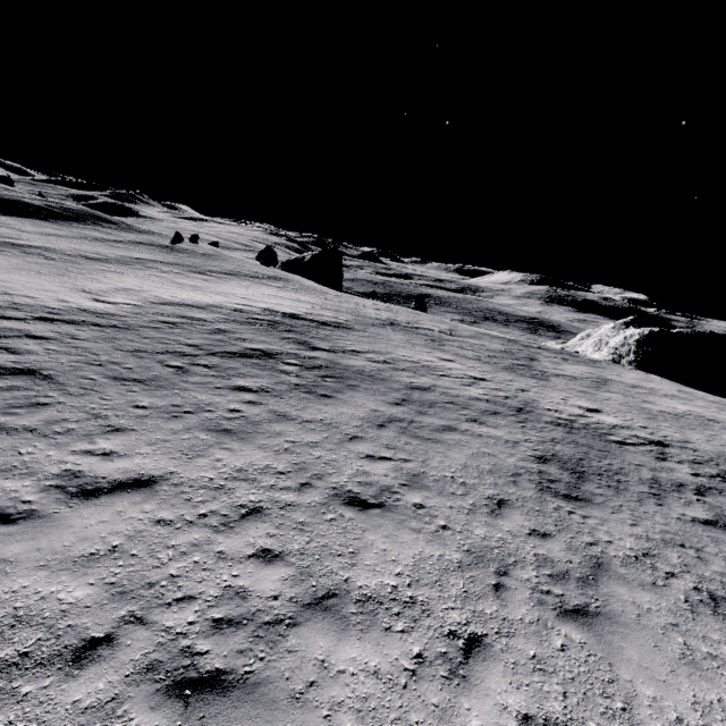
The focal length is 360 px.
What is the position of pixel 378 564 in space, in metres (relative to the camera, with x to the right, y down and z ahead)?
(0.26, 3.45, 6.21)

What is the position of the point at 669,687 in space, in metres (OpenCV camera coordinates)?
(4.37, 4.62, 5.16)

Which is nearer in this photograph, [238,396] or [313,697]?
[313,697]

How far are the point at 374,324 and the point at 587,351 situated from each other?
29.0 metres

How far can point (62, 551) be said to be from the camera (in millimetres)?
5227

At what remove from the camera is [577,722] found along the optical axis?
4488 millimetres

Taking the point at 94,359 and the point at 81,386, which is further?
the point at 94,359

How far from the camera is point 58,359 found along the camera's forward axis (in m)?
11.1

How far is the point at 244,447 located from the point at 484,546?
574 centimetres

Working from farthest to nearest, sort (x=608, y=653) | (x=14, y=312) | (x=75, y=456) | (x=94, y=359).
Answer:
1. (x=14, y=312)
2. (x=94, y=359)
3. (x=75, y=456)
4. (x=608, y=653)

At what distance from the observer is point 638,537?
8.65 m

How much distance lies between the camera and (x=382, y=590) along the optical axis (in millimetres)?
5730

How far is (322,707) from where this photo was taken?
4.08 metres

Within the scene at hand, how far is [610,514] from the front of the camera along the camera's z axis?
936 centimetres

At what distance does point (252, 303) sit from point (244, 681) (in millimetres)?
24100

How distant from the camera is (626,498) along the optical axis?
10352 mm

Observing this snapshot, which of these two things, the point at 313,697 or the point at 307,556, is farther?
the point at 307,556

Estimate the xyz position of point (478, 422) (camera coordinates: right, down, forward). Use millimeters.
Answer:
(4280, 2214, 13492)

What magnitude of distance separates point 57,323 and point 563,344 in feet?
179

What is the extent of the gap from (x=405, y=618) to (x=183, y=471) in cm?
506

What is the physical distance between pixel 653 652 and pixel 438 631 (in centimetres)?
353

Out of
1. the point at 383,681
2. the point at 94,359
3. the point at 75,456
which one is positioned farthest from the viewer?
the point at 94,359

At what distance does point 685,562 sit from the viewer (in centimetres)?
809
